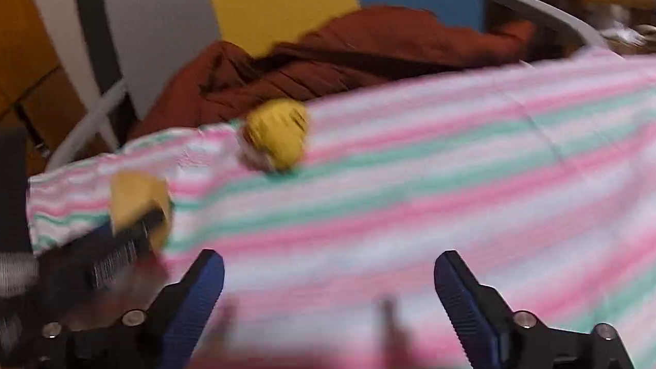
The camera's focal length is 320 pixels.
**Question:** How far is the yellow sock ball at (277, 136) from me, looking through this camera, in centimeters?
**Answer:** 24.3 centimeters.

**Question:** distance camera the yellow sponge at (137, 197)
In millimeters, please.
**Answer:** 226 millimeters.

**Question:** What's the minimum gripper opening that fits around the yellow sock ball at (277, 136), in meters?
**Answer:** 0.055 meters.

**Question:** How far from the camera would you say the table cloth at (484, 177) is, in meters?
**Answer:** 0.214 meters.

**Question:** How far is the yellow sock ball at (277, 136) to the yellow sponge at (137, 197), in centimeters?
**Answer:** 12.8 centimeters.

